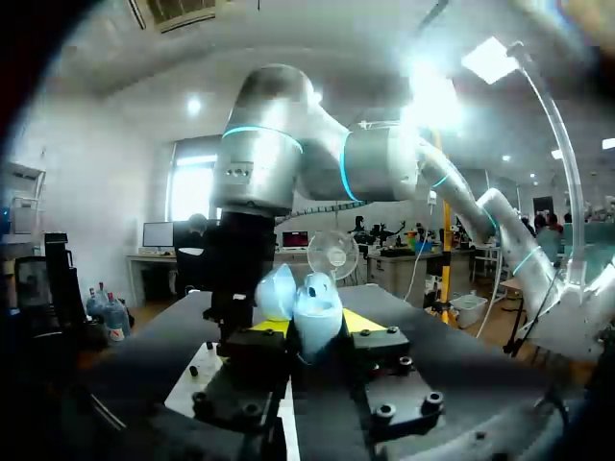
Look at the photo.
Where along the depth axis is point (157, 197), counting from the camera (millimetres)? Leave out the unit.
2478
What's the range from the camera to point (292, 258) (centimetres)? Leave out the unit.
233.4
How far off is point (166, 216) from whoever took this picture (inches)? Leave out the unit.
99.8
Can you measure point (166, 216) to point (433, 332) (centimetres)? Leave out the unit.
343.8
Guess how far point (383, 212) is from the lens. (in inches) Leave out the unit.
117.8
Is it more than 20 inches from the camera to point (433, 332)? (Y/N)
N
